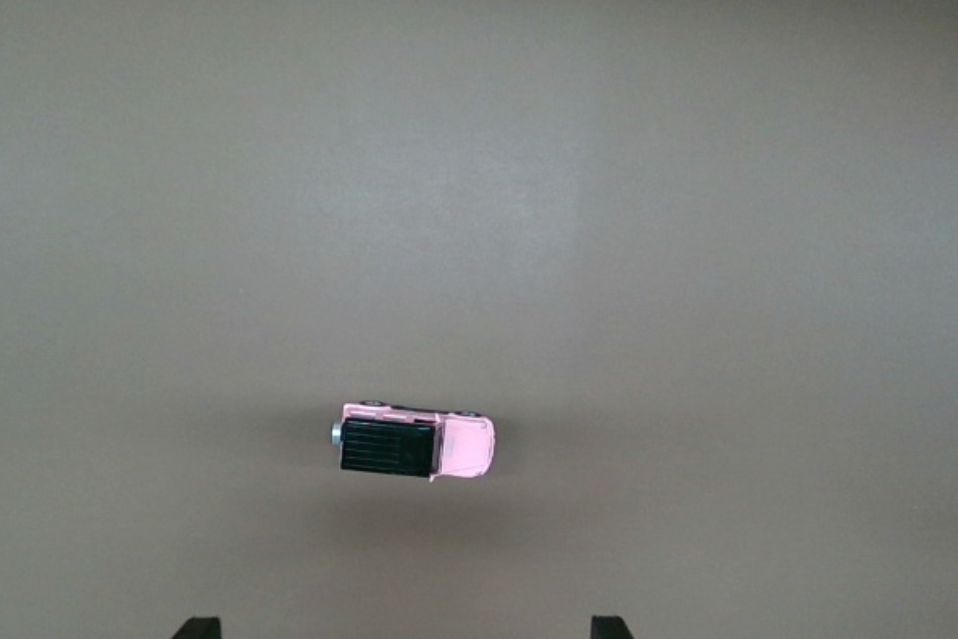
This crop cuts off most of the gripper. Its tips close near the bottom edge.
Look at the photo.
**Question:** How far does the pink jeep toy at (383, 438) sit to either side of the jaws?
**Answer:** 4.0 centimeters to the left

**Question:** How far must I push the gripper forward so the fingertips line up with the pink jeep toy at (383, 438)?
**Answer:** 32.2 centimeters

